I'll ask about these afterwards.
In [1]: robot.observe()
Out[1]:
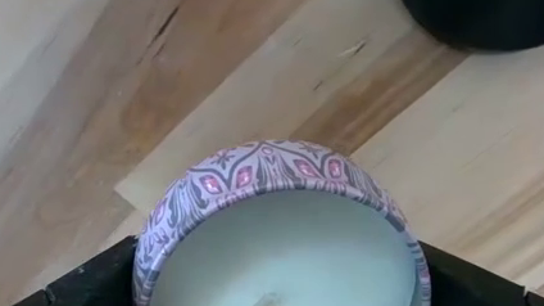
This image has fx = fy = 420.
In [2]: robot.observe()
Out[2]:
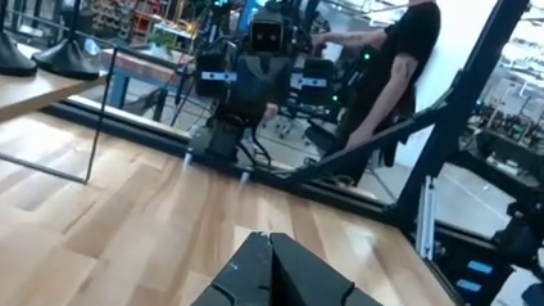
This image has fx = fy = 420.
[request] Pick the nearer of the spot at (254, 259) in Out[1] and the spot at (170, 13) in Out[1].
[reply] the spot at (254, 259) in Out[1]
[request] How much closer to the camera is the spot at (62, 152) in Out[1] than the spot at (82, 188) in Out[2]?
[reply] 39.0 centimeters
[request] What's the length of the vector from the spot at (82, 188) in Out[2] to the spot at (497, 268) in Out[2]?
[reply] approx. 79.5 centimeters
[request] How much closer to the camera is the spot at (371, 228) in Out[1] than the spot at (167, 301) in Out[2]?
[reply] 28.1 centimeters
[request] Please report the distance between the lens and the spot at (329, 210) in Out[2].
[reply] approx. 78.3 centimeters
